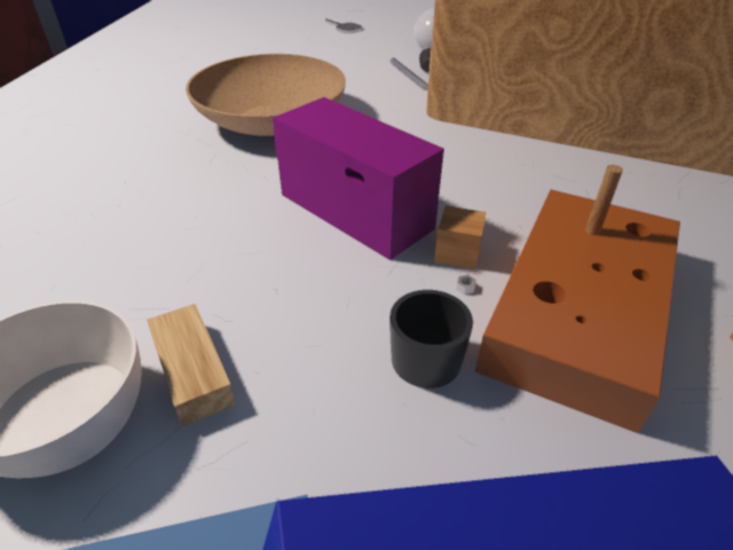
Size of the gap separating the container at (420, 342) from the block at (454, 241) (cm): 5.4 centimetres
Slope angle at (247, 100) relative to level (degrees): 29 deg
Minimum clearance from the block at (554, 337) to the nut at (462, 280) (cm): 1.8 centimetres
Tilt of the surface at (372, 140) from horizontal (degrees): 0 deg
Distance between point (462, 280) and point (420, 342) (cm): 5.4 centimetres
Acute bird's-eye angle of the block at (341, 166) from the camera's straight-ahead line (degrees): 46 deg
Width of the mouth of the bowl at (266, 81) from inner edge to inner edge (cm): 12.0 centimetres
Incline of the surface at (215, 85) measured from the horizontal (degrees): 48 deg
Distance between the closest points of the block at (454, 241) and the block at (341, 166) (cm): 0.8 centimetres
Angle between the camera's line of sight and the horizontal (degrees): 42 deg
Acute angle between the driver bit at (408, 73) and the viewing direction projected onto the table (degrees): 23 deg
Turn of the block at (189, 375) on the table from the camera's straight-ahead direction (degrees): 29 deg
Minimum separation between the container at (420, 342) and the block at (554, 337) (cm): 0.5 centimetres
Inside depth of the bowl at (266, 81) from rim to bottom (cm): 3.1 centimetres
